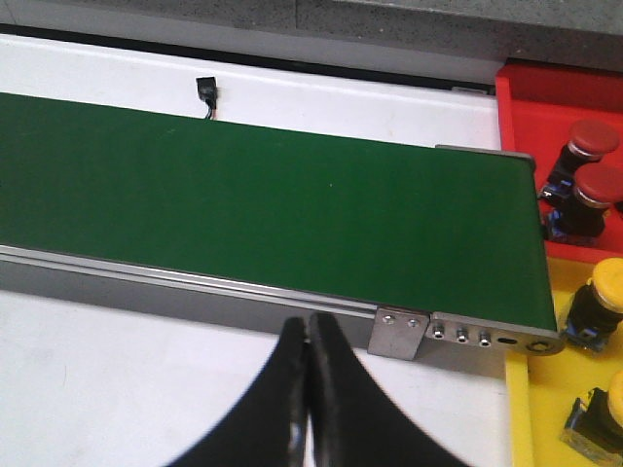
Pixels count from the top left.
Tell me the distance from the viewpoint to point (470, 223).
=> Depth: 34.1 centimeters.
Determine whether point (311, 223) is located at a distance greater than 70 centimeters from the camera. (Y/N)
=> N
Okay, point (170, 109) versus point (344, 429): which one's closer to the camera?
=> point (344, 429)
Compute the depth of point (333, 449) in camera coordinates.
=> Its depth is about 6.5 centimeters.
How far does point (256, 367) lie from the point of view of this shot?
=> Somewhere near 34.6 centimeters.
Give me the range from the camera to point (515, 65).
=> Depth: 49.4 centimeters.
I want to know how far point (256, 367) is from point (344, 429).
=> My estimate is 28.9 centimeters.
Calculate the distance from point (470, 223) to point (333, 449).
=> It's about 29.8 centimeters.
